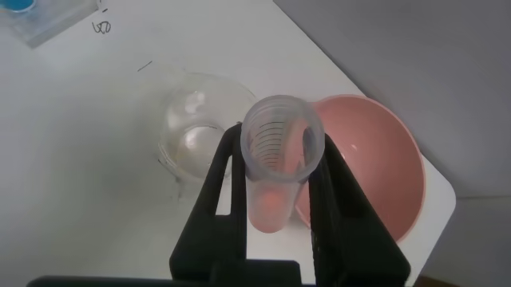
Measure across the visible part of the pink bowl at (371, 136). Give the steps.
Real span ≈ 13.6 cm
Edges: (344, 95), (419, 214)
Apparent span = √((419 - 344)² + (214 - 95)²) = 141 px
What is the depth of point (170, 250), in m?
0.253
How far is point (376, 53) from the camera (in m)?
0.301
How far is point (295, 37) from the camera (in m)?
0.346
